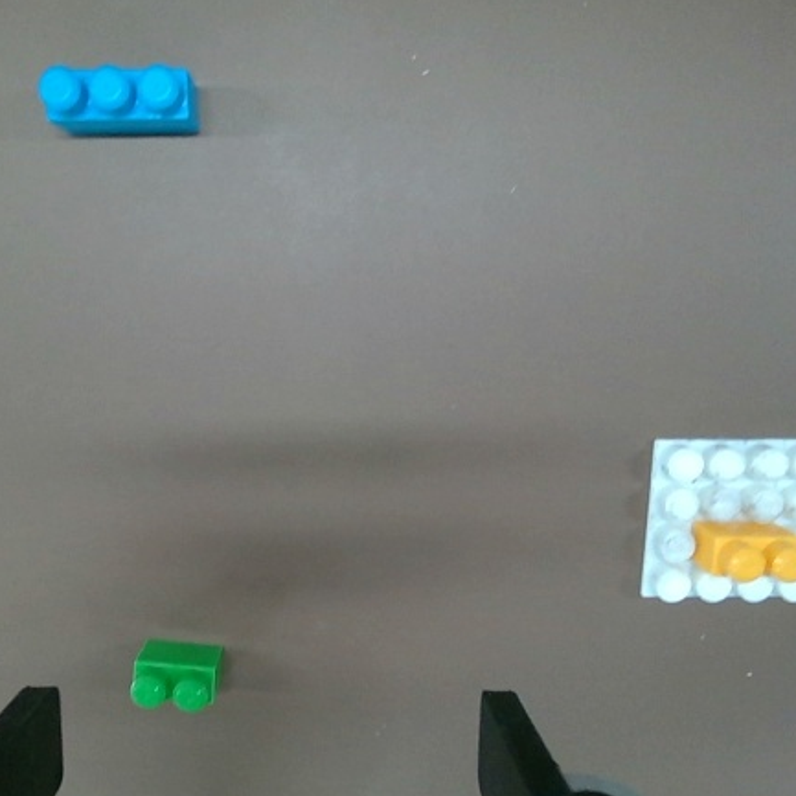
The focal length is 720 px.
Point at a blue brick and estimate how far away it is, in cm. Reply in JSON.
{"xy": [116, 98], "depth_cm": 45.8}
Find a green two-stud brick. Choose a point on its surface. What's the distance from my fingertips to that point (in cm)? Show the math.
Where the fingertips would meet: at (273, 707), depth ≈ 16.4 cm
Green two-stud brick: at (179, 673), depth ≈ 54.2 cm
Ahead = object depth − fingertip depth = 54.2 − 16.4 = 37.8 cm
Right of the fingertips ≈ -9.6 cm
Down from the fingertips ≈ 11.7 cm
Total distance = √(ahead² + right² + down²) = √(37.8² + (-9.6)² + 11.7²) = 40.7 cm
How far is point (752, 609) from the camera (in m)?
0.57
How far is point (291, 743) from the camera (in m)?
0.60
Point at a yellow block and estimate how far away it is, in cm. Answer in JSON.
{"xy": [750, 552], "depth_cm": 50.4}
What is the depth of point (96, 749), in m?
0.60
